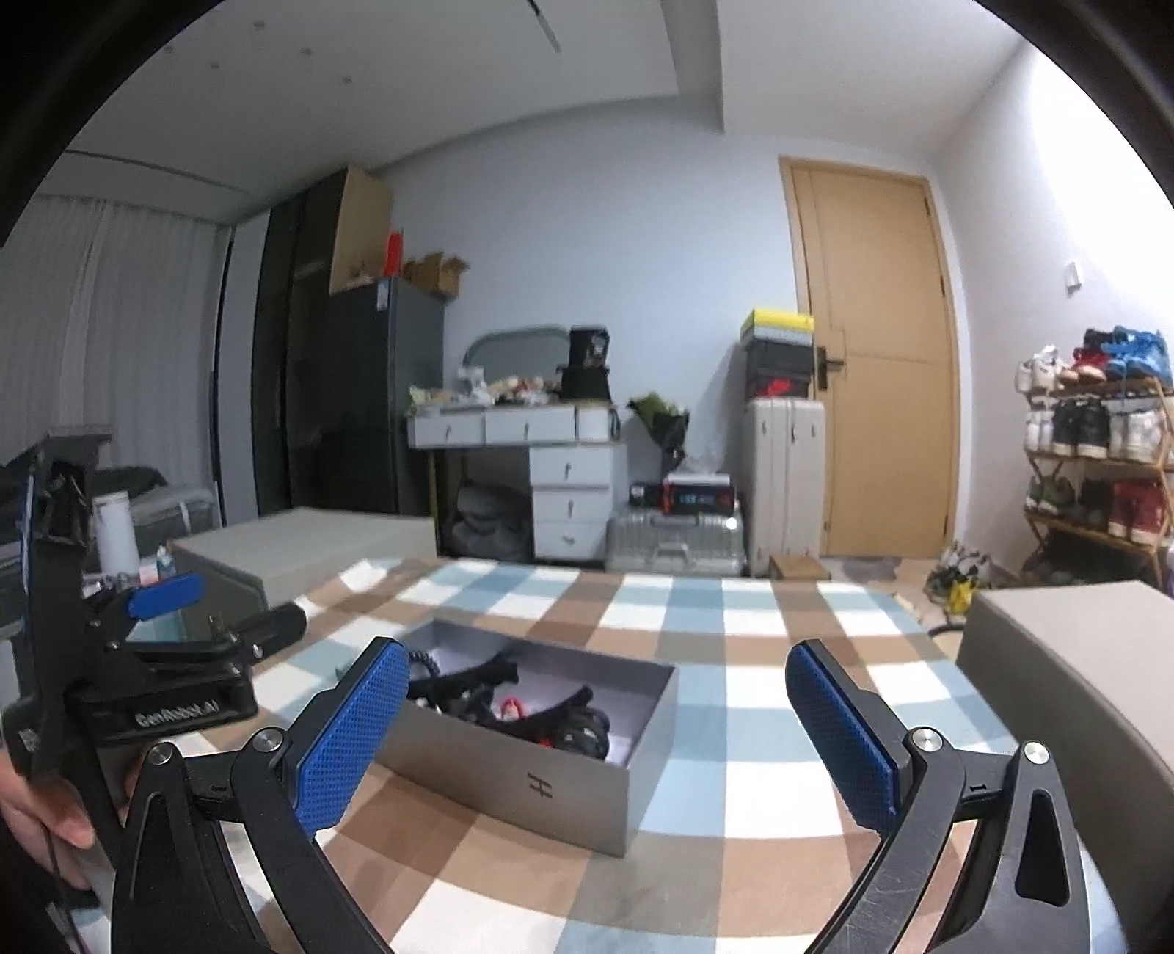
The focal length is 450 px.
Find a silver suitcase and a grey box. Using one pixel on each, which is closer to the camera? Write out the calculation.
Silver suitcase: at (646, 541), depth ≈ 151.8 cm
Grey box: at (577, 800), depth ≈ 17.0 cm
Compare the depths: 17.0 < 151.8
Closer to the camera: grey box
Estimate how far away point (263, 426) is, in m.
2.203
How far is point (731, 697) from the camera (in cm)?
30.9
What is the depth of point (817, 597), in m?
0.495
